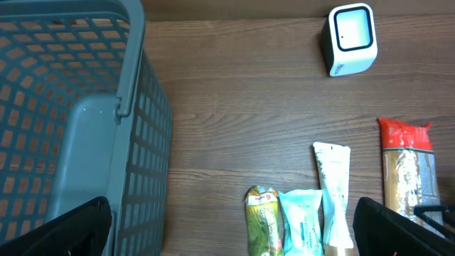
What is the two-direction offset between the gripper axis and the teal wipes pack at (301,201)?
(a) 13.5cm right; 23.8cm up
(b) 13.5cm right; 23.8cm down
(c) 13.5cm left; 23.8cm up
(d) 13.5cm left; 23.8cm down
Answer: b
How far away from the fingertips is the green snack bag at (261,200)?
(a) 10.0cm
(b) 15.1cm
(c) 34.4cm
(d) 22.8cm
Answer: c
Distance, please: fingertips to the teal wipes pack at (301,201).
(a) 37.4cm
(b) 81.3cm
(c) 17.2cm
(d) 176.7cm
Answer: a
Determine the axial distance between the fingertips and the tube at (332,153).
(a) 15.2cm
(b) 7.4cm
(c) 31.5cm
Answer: c
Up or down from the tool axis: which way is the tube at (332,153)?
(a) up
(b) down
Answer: b
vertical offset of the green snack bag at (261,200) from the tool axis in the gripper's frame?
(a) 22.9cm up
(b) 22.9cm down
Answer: b
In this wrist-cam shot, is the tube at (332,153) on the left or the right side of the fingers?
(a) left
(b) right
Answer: b
